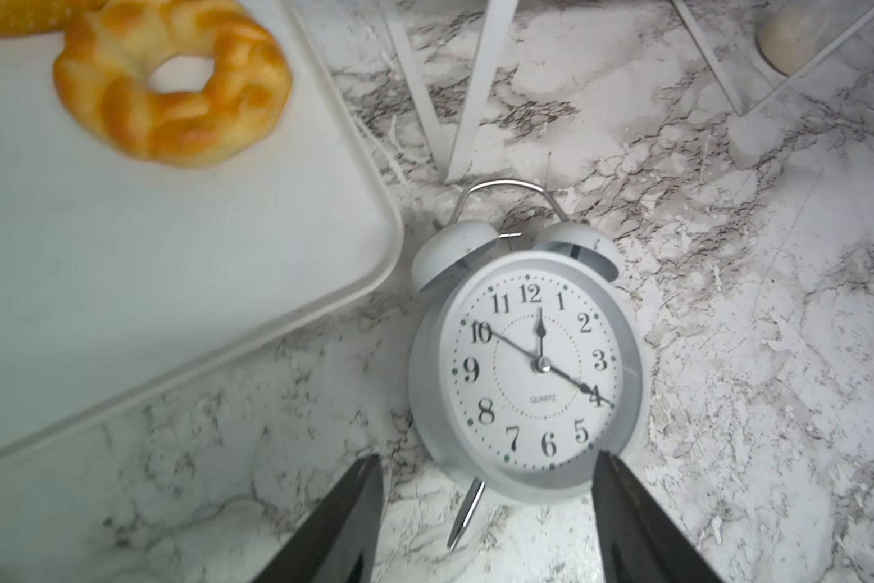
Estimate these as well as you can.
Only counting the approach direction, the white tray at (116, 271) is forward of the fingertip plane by 4 in.
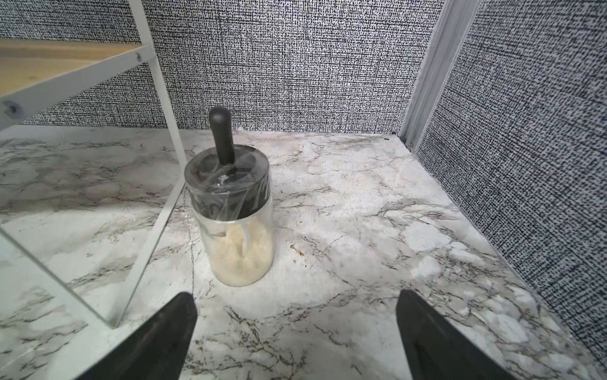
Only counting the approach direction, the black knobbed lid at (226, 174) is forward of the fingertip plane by 3 in.
